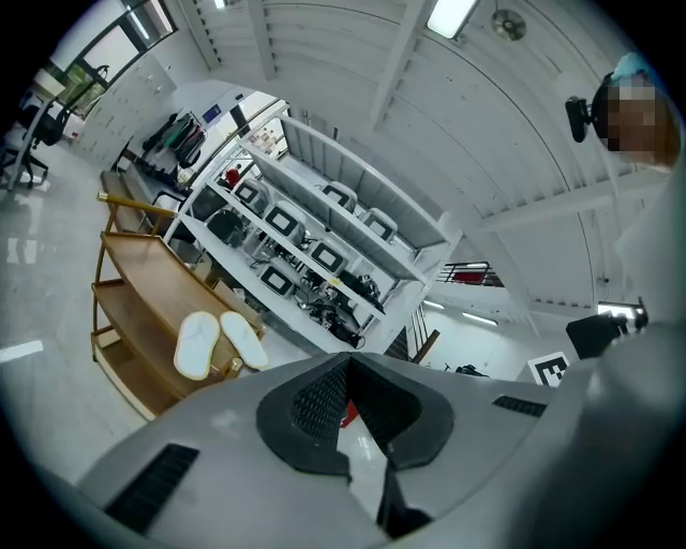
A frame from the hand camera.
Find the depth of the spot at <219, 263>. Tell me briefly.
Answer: The range from the camera to the spot at <219, 263> is 1.090 metres.
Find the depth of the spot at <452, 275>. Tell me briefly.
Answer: The range from the camera to the spot at <452, 275> is 4.959 metres.
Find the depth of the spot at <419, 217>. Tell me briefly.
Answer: The range from the camera to the spot at <419, 217> is 1.255 metres.
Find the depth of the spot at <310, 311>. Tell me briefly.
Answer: The range from the camera to the spot at <310, 311> is 1.439 metres.
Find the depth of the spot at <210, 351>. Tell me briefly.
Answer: The range from the camera to the spot at <210, 351> is 0.311 metres.
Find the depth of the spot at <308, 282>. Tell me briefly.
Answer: The range from the camera to the spot at <308, 282> is 5.056 metres.
